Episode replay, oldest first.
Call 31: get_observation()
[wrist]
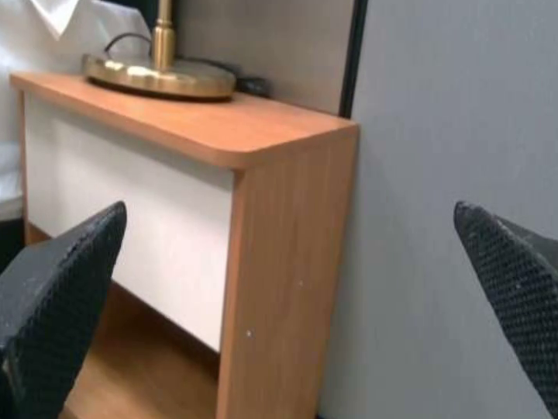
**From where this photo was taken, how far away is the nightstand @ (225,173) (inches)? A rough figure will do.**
13

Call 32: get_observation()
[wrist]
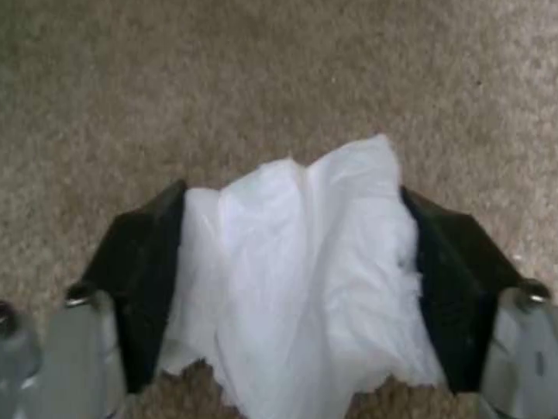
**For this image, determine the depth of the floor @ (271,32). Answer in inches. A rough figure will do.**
7

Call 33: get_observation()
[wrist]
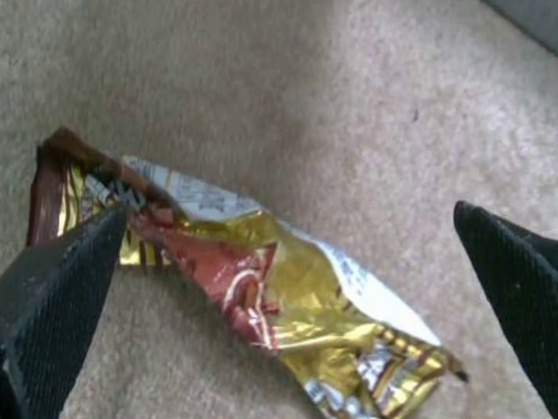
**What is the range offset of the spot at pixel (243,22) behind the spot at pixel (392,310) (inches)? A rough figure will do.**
3

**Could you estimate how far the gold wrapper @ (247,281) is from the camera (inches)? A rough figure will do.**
7

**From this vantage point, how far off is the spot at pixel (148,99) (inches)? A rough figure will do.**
9

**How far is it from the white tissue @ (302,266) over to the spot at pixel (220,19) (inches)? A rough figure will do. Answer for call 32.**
4

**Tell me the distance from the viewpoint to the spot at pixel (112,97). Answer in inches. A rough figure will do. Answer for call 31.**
17

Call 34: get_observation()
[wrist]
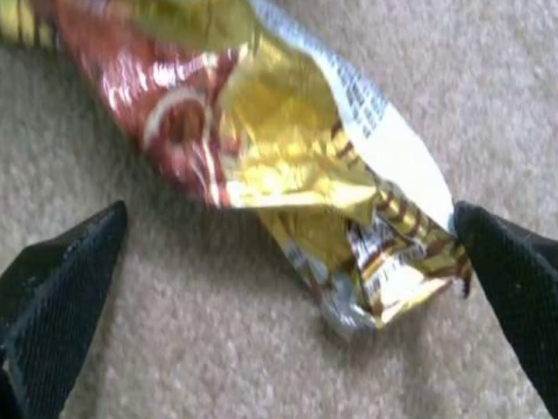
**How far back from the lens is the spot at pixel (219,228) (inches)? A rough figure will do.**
5

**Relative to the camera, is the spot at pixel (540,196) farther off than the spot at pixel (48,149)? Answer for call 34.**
Yes.

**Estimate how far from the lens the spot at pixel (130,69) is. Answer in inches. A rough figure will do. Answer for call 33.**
9

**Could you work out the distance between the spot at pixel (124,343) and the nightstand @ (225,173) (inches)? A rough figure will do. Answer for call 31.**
18

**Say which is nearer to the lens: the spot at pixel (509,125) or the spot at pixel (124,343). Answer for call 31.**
spot at pixel (509,125)

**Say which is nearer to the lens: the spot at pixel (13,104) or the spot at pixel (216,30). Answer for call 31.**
spot at pixel (13,104)

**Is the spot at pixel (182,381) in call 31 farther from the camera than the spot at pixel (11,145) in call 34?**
Yes.

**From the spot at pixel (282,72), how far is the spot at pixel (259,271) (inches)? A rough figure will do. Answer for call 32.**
3

